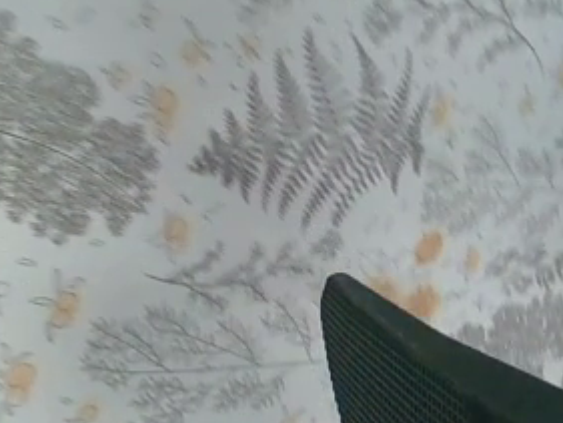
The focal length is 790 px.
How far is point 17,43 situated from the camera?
11.17 inches

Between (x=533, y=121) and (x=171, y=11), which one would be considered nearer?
(x=171, y=11)

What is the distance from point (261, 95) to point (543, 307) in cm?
31.2

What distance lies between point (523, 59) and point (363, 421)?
40.8 cm

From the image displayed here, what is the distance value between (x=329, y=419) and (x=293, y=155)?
165 millimetres

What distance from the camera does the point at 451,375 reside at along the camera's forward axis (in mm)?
98

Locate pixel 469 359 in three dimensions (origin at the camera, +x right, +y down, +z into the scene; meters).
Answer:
(0.023, 0.019, 0.105)

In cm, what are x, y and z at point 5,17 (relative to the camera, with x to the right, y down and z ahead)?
(-10.2, -7.2, 27.8)

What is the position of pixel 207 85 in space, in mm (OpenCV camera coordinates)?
(-33, -56, 347)

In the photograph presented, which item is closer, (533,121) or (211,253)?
(211,253)

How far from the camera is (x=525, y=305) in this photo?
569 mm

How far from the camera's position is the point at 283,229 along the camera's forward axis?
0.401 m

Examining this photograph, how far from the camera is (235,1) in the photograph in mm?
345

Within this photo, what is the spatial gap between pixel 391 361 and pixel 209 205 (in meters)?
0.261

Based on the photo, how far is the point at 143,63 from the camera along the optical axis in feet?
1.058

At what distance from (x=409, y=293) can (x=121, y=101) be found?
0.233 metres

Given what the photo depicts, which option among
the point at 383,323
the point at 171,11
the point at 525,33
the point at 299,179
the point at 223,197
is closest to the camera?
the point at 383,323

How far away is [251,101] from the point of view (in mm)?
366

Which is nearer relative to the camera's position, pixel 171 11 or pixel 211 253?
pixel 171 11

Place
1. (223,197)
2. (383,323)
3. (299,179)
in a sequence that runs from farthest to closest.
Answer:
1. (299,179)
2. (223,197)
3. (383,323)

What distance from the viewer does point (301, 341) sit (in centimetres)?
43.1

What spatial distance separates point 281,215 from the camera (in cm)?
39.7

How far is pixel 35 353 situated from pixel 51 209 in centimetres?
6.4
